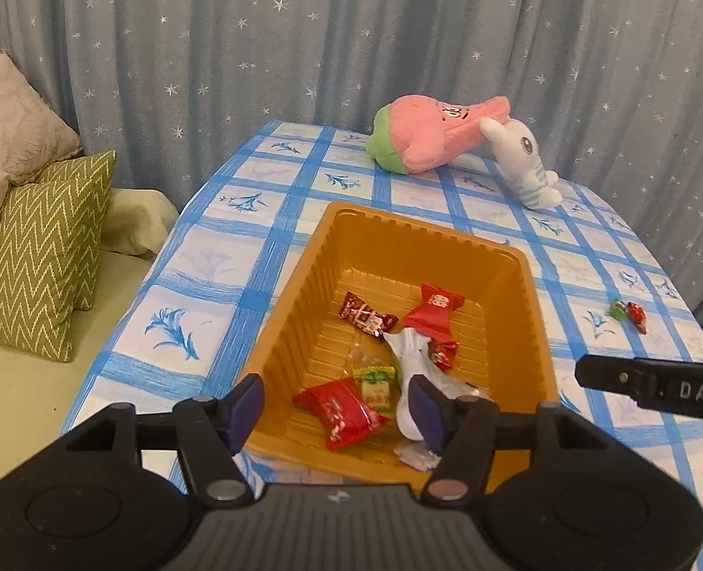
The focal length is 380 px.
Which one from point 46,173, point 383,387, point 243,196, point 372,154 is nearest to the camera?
point 383,387

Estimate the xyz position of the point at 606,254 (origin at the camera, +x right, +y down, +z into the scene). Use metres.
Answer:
(0.440, -0.054, 0.540)

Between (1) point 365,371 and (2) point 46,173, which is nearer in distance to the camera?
(1) point 365,371

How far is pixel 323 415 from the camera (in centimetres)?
24.6

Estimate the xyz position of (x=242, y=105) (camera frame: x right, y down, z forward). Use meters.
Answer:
(-0.252, -0.422, 0.785)

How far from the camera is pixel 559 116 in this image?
69.7 cm

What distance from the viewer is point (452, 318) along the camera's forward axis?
37.4 cm

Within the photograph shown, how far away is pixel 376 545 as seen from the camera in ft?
0.154

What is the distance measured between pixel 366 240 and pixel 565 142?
0.734 meters

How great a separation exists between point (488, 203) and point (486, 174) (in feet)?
0.474

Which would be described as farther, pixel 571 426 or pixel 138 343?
pixel 138 343

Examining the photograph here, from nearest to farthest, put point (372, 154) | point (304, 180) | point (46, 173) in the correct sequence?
point (304, 180) < point (372, 154) < point (46, 173)

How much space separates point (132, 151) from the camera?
34.97 inches

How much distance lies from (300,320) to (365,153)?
0.475 m

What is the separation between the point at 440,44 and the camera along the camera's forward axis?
2.346 feet

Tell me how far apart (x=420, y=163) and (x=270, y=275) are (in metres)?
0.294

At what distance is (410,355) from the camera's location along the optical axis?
11.67 inches

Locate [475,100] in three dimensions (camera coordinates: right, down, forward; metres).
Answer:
(0.265, -0.390, 0.700)

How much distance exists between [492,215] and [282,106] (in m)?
0.530

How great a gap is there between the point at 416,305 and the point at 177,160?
78.3cm

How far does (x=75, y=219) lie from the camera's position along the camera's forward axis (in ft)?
1.986

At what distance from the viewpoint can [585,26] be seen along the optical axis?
1.761 ft

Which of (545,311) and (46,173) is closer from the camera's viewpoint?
(545,311)
